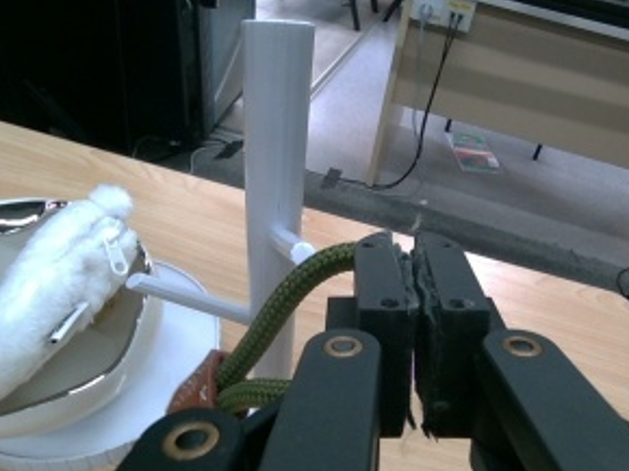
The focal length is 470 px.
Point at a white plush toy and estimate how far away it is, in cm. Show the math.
Position in the image: (63, 276)
Opposite edges: (1, 284), (67, 341)
Size in the image = sqrt((67 - 1)**2 + (341 - 284)**2) = 87 px
True size ~ 3.7 cm
Depth = focal length * true size / size in the image = 470 * 3.7 / 87 = 20.0 cm
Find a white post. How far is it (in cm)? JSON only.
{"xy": [278, 42], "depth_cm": 11.8}
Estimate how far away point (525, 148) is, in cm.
211.7
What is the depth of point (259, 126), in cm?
13.3
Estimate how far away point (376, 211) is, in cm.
157.9
